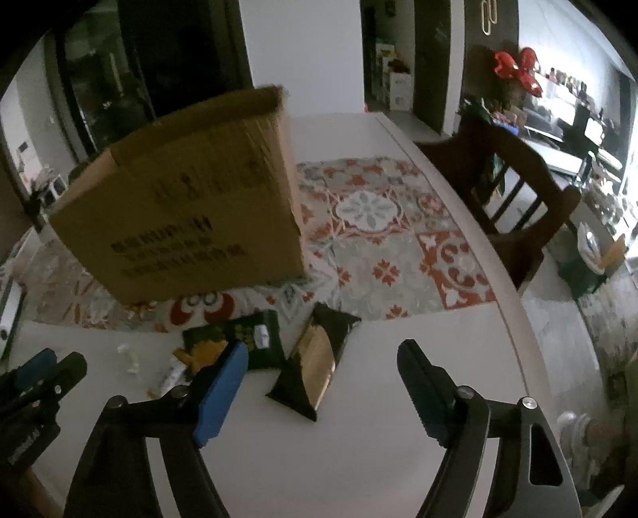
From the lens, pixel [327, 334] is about 0.18 m away.
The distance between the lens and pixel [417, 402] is 0.08 m.
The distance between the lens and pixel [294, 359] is 0.17 m.
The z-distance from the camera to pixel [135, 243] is 0.15 m.
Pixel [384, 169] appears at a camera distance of 0.34 m.
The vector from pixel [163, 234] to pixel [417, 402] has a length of 0.19 m.
